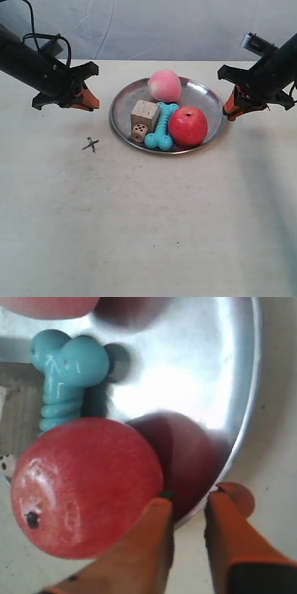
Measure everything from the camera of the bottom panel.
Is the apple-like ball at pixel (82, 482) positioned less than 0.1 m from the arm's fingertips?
Yep
